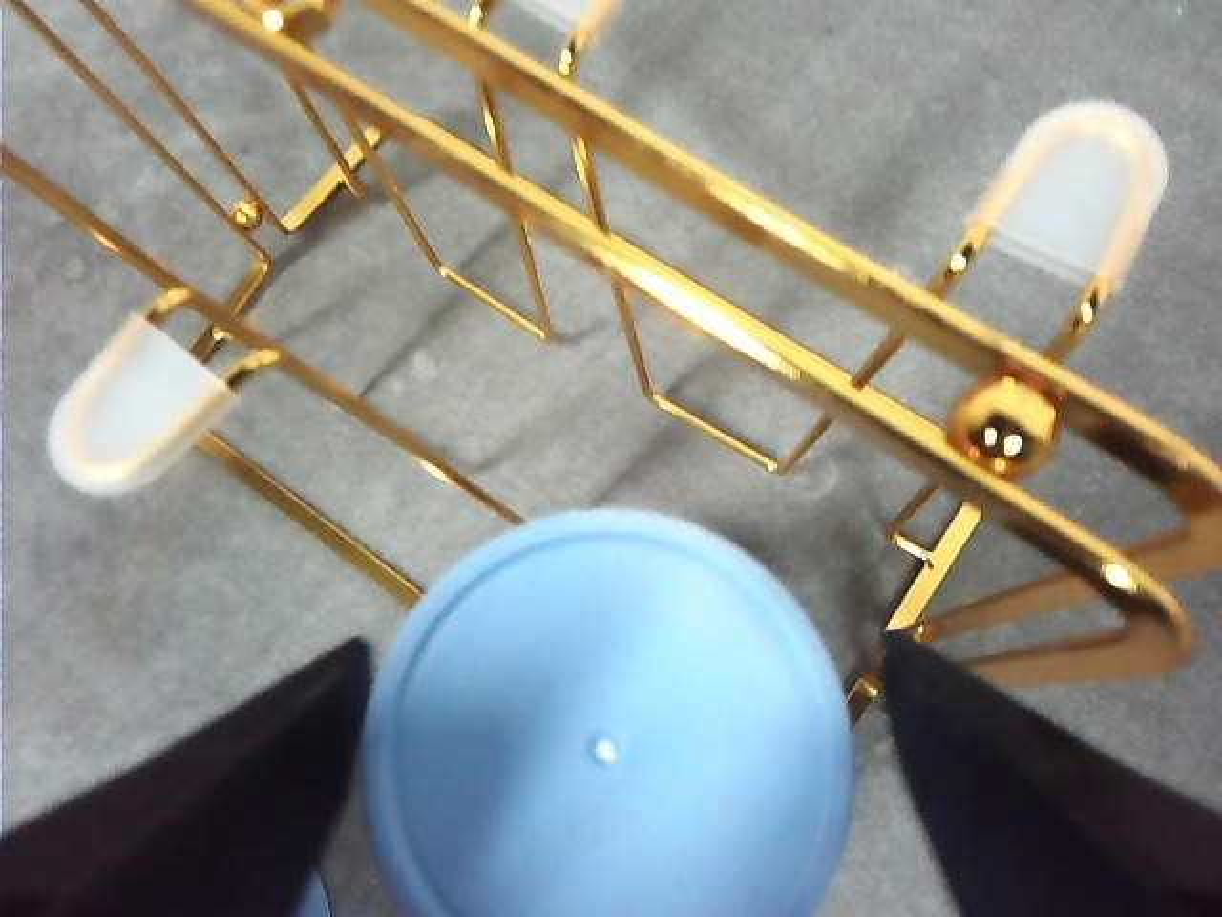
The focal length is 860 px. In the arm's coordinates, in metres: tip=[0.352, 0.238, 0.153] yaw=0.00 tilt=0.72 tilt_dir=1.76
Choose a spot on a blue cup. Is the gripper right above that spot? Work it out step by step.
Blue cup: at (608, 721)
Going straight down, the gripper lands at: (633, 662)
Gap right in the image ≈ 0.001 m
Gap up in the image ≈ -0.009 m
Image right, in the arm's axes = (cos(yaw), sin(yaw)) = (cos(0.00), sin(0.00)) = (1.000, 0.000)
Image up, in the arm's axes = (-sin(yaw), cos(yaw)) = (0.000, 1.000)
Move = gap right · image right + gap up · image up = 0.001 · (1.000, 0.000) + (-0.009) · (0.000, 1.000) = (0.001, -0.009) m
New position = tip + move = (0.352, 0.238) + (0.001, -0.009) = (0.353, 0.229) m
Distance to move = √(0.001² + (-0.009)²) = 0.009 m
Lined up (within 0.02 m)? 0.009 < 0.02, so yes
